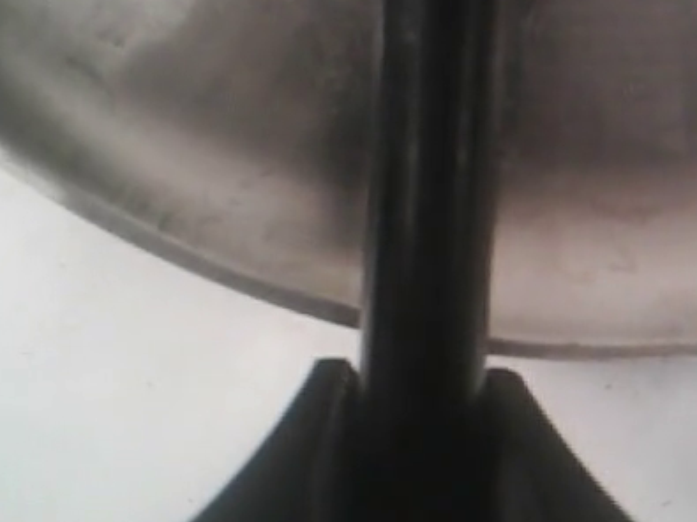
If I'm looking through this camera, how far away is the surface at (x=466, y=452) (centimetres)? Number only.
10.4
Tell me whether the surface at (x=276, y=193) is closer to the camera than the surface at (x=404, y=29). (yes/no)
No.
Nearer to camera: the surface at (x=293, y=210), or the surface at (x=415, y=214)?
surface at (x=415, y=214)
Work out how far the surface at (x=272, y=244) is from the camera's viewpoint. Report lengths in centimetres. Number only.
13.8
What's the distance from my viewpoint to the surface at (x=147, y=445) (centimetres)? Number only.
16.8
Between the surface at (x=415, y=214) and the surface at (x=276, y=193), what's the distance (centimetres)? Number only.
4.0
